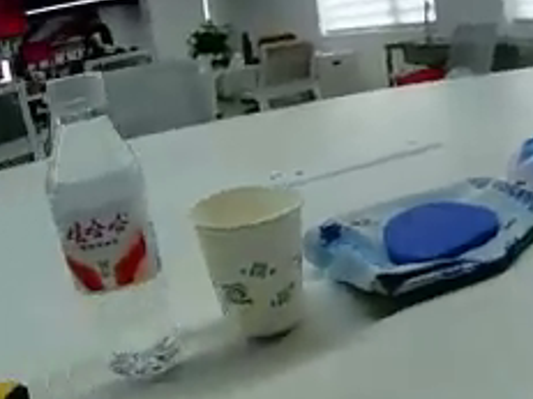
Select right or left: where is the paper cup relative to the blue disc in the photo?
A) left
B) right
A
Does the width of the paper cup exceed 1 in?
A) Yes
B) No
A
